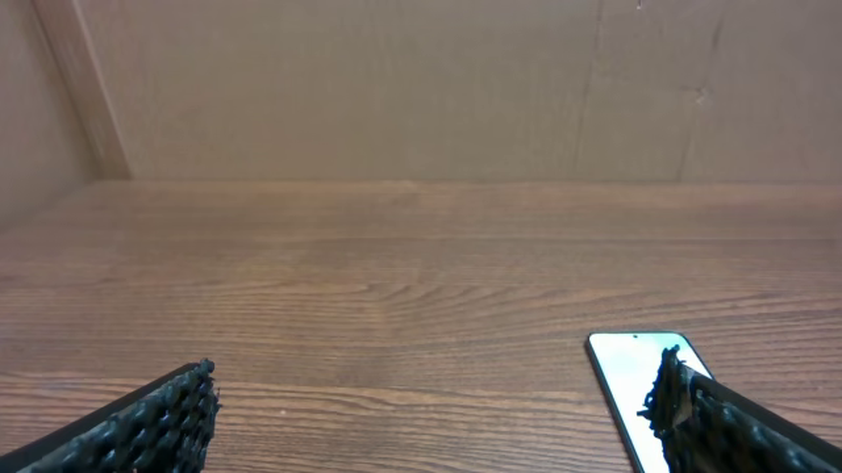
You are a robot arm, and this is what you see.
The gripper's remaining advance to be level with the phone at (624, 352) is 6.9 in.
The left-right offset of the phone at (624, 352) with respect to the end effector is 5.9 in right.
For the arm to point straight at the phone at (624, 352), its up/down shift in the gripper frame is 5.7 in down.
